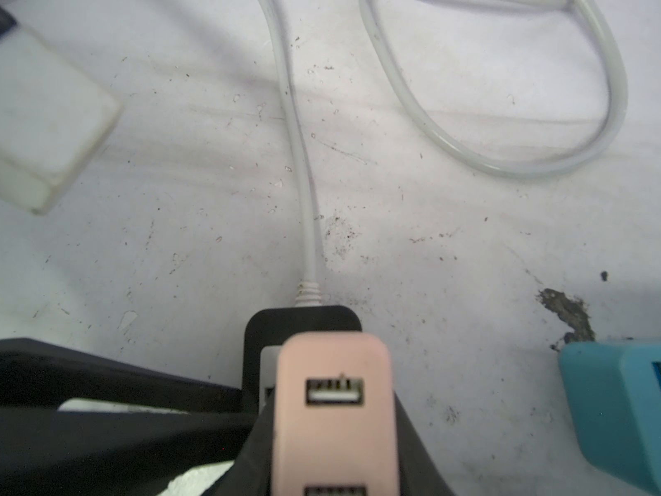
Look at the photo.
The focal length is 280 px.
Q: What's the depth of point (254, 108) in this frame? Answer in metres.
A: 0.182 metres from the camera.
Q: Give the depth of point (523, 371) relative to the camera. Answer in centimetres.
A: 13.4 centimetres, roughly.
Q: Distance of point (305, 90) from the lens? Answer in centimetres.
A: 18.4 centimetres or so.
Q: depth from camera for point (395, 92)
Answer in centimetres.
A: Close to 17.9 centimetres.
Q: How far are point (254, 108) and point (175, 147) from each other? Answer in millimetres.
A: About 56 millimetres.
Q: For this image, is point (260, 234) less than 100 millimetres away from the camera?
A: nope
